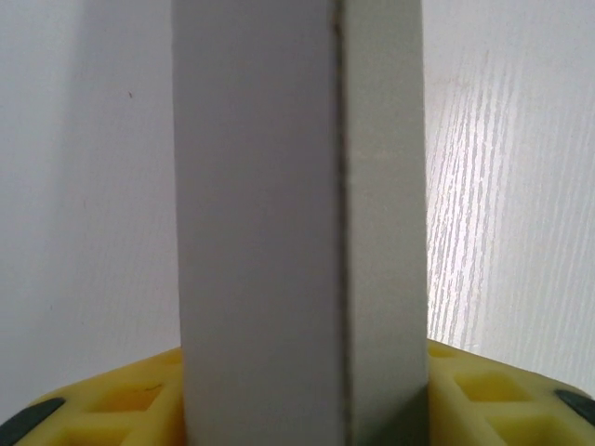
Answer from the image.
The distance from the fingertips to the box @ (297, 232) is 4.8 cm.
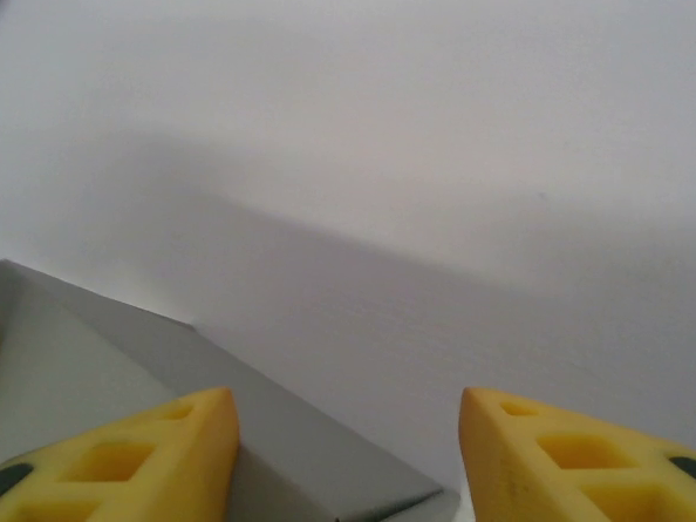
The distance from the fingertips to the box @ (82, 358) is 9.3 cm.
